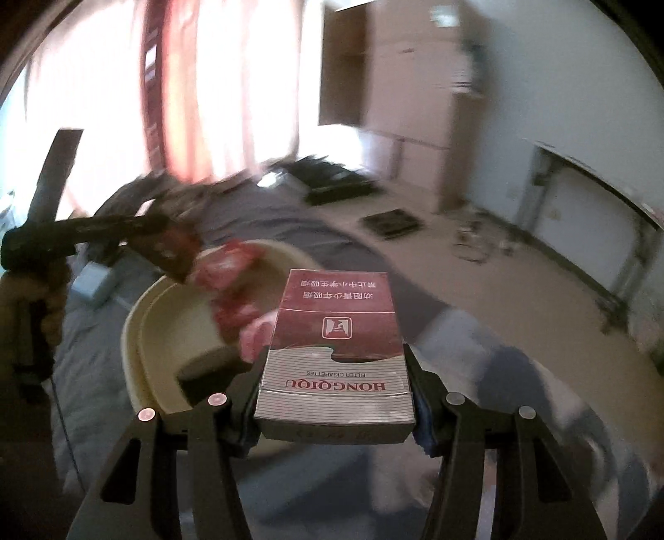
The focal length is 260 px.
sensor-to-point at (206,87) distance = 1.20 metres
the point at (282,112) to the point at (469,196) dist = 1.62 metres
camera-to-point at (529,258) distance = 1.39 metres
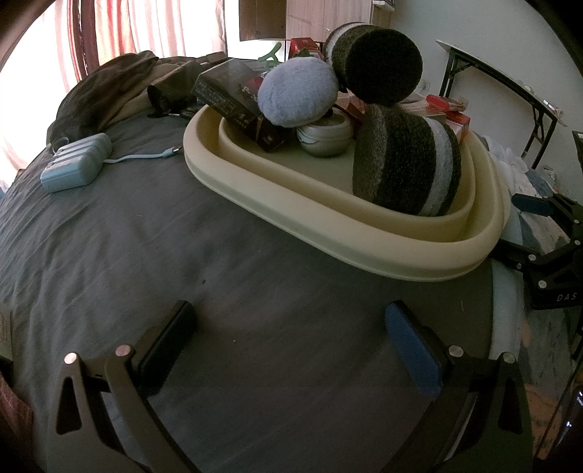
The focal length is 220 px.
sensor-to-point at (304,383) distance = 0.08 metres
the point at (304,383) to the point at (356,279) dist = 0.06 metres
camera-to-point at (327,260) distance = 0.12 metres
